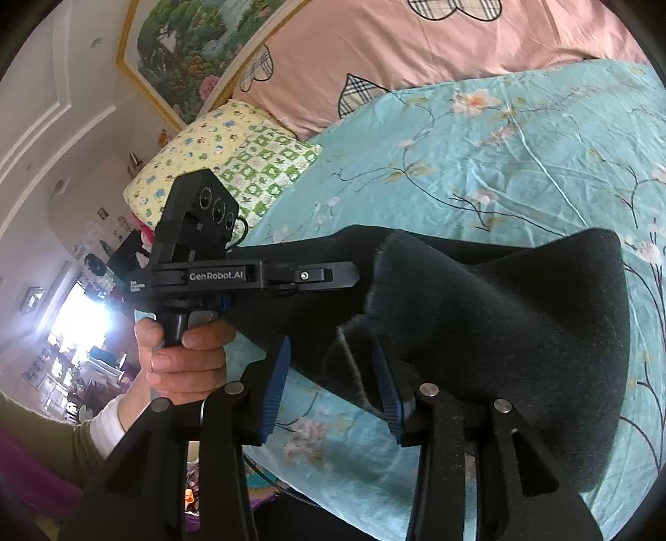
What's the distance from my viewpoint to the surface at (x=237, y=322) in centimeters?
approximately 31.1 centimetres
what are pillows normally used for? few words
resting your head on
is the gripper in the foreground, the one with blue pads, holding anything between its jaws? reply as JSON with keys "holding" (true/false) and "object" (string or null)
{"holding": false, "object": null}
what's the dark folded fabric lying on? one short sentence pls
The dark fabric is lying on the light blue floral bedding.
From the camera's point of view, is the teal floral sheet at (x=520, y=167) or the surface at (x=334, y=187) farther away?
the surface at (x=334, y=187)
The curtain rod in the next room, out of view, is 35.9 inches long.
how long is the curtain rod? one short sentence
The curtain rod is 35.9 inches long.
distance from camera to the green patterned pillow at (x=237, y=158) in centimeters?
approximately 64.8 centimetres
